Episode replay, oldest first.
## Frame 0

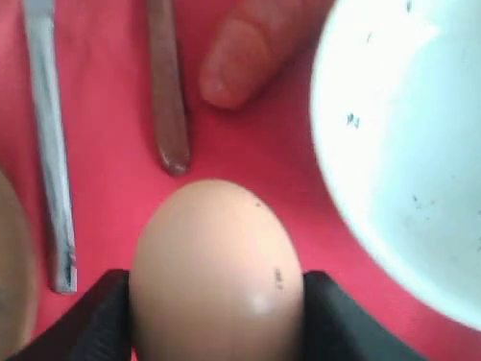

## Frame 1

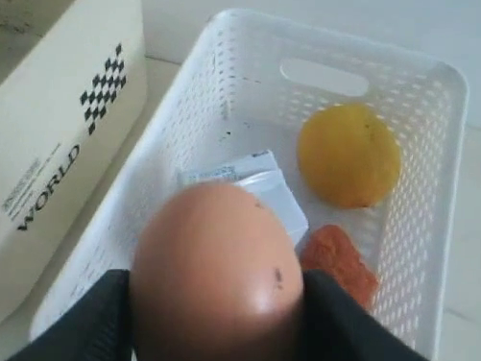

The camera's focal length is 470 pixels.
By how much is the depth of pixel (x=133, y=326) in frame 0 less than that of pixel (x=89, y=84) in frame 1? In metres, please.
0.137 m.

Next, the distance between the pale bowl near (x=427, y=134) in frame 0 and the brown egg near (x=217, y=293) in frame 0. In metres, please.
0.128 m.

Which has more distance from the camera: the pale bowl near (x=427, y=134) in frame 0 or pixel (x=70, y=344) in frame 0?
The pale bowl near (x=427, y=134) in frame 0.

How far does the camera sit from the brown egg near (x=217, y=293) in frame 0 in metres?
0.094 m.

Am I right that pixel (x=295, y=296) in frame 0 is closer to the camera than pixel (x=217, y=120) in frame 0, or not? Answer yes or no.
Yes.

